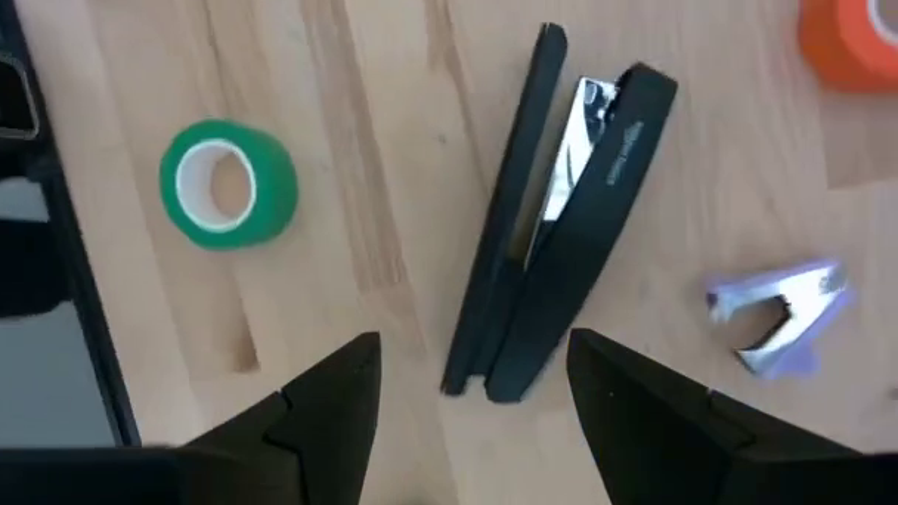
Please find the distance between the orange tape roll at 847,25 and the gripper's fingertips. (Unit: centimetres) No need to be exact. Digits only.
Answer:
19
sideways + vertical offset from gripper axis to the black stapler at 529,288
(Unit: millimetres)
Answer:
right 31 / down 21
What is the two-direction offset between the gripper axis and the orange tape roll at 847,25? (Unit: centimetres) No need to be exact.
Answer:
right 14 / up 8
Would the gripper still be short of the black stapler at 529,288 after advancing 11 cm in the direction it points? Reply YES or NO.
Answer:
NO
